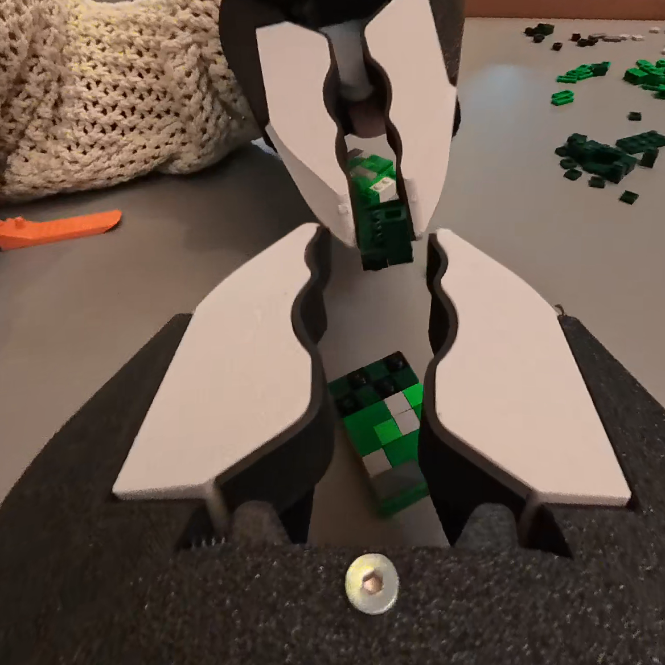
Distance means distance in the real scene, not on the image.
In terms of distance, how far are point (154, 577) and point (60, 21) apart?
0.31 metres

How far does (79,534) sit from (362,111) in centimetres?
19.8

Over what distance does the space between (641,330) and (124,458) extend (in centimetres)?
20.9

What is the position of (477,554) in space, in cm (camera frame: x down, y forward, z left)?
(2.5, 5.4, -1.7)

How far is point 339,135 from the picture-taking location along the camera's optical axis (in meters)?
0.15

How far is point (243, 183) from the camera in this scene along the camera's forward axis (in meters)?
0.31

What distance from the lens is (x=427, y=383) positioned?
7.9 cm

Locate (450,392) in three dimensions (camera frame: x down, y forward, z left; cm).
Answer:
(0.9, 7.7, -2.0)

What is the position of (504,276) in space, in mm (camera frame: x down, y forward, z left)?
(-13, 101, -40)

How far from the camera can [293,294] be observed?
0.325 ft

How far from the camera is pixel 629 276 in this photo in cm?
21.3

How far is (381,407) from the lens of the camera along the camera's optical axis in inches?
6.76

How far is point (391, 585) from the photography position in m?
0.05

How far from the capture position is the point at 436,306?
0.323 feet

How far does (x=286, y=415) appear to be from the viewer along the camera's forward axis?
0.248ft
